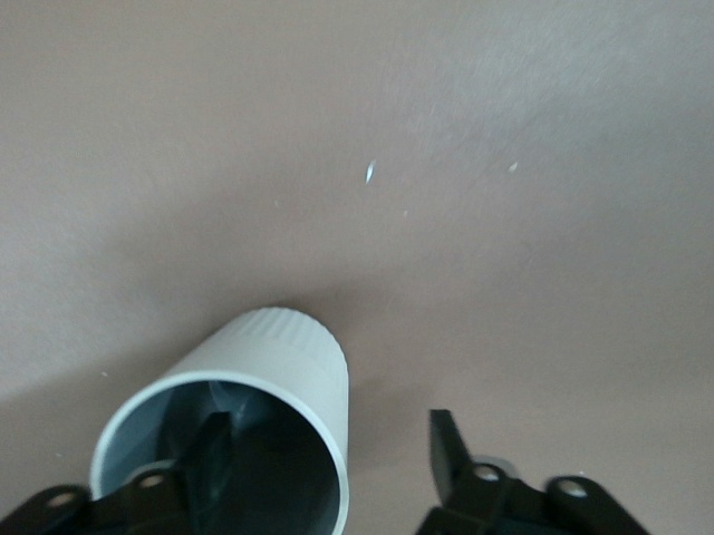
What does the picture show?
A white, cup-like open cylinder lies on a plain beige-grey surface, with black gripper fingers at the bottom edge.

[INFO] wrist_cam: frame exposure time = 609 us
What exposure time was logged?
The logged exposure time was 609 us.

Let me check the distance from the spot at (196, 454) to the spot at (46, 361). Give it in inches.
6.4

When you look at this photo, can you tell me which of the two, the cup at pixel (285, 368) or the spot at (427, 49), is positioned farther away from the camera that took it?
spot at (427, 49)

how far away is the spot at (595, 434) from the cup at pixel (285, 368)
Give it in inches.
7.2

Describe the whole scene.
A plain beige-grey surface with a few small pale flecks fills most of the view. A white, cup-like cylinder with a ridged far end lies near the bottom, its open end facing the camera. Two black gripper fingers with visible screws come in from the bottom edge, the left one overlapping the cylinder's opening.

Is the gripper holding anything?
No firm grip is visible; the fingers are apart.

